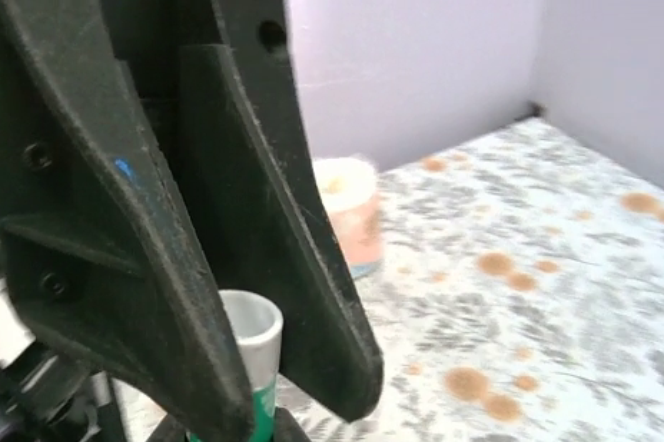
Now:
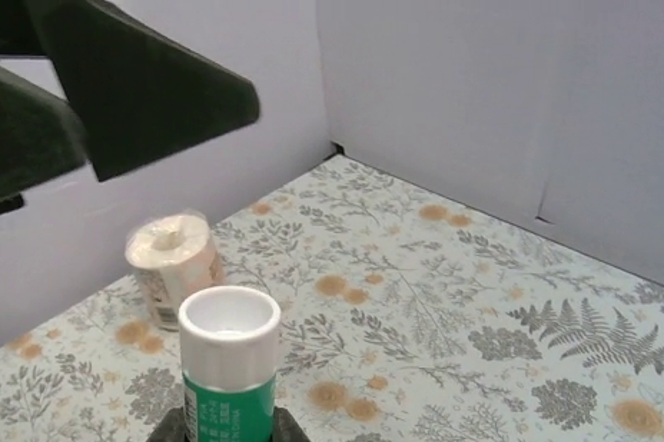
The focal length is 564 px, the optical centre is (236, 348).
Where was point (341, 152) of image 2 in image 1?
[539, 115]
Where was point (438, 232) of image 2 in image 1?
[640, 226]
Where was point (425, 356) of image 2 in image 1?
[590, 366]
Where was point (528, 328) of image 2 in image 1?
out of view
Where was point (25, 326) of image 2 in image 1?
hidden
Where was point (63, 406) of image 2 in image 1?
hidden
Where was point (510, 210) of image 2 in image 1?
out of view
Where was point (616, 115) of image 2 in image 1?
out of view
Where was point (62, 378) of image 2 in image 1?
hidden
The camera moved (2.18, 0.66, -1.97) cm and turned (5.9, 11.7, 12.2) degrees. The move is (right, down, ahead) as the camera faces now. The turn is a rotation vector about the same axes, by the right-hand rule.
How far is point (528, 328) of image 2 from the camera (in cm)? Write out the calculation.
Match in image 1: out of view, so can't triangulate
Depth by eye ≈ 61.5 cm
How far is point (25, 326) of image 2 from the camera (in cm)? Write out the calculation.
Match in image 1: hidden, so can't triangulate
Depth by eye ≈ 83.9 cm
